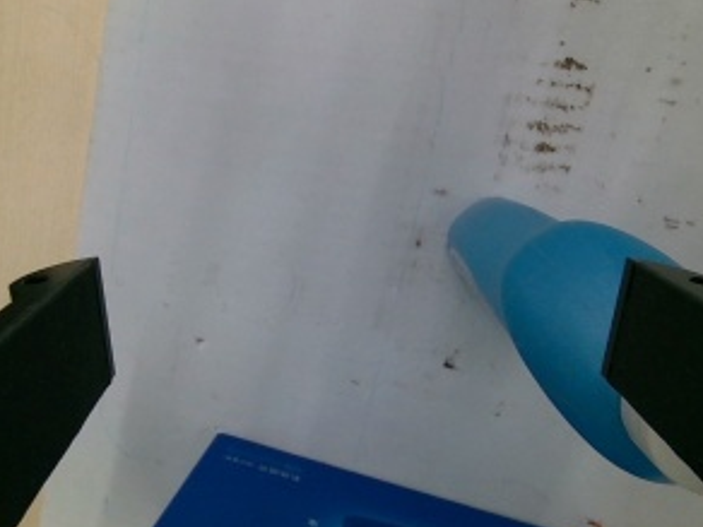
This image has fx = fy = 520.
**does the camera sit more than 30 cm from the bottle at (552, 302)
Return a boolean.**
False

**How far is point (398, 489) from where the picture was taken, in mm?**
Roughly 326 mm.

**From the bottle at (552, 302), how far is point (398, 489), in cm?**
I'd say 22.1 cm.

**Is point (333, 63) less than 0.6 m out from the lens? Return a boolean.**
True

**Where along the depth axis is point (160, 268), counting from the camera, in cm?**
32.0 cm.

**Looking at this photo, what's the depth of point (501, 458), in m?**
About 0.326 m from the camera.

